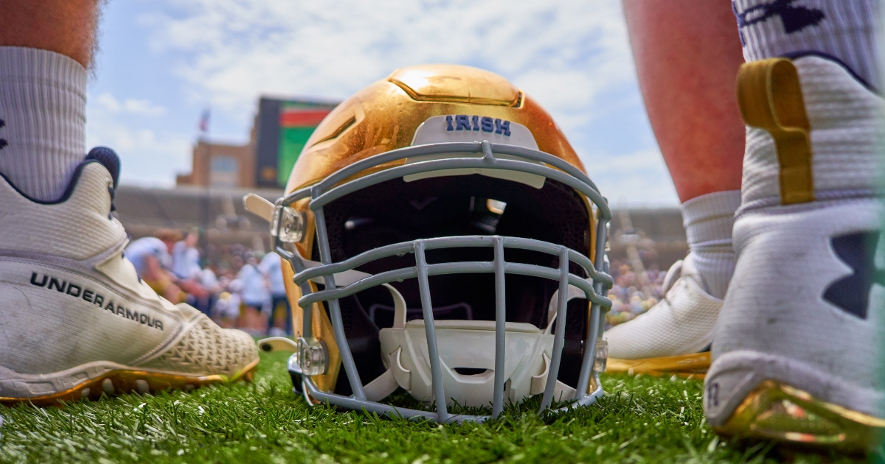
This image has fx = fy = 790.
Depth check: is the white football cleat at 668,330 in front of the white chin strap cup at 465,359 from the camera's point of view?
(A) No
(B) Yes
A
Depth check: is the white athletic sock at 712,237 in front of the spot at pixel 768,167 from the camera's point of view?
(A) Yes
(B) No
B
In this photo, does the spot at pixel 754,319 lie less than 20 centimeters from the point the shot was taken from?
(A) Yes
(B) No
B
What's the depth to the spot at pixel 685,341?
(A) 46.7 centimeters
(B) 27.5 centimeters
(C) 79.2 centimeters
C
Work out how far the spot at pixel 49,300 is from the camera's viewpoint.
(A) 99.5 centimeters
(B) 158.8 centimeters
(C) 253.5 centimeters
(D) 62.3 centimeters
D
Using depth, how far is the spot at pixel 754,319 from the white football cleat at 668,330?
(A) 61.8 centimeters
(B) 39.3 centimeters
B
